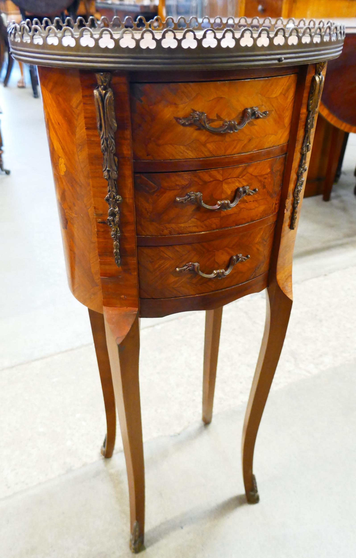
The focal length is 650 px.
- depth of the point at <128, 400>
- Roughly 94.2cm.
- How far does the point at <88, 386> sit from the table top near <176, 42>?
- Just about 87.0cm.
- Could you estimate how far the point at <234, 254> is from the camera?
- The point at <234, 254> sits about 89.0cm away.
- Is the brass foot cap near <136, 539> in front of the table top near <176, 42>, as seen from the camera?
- No
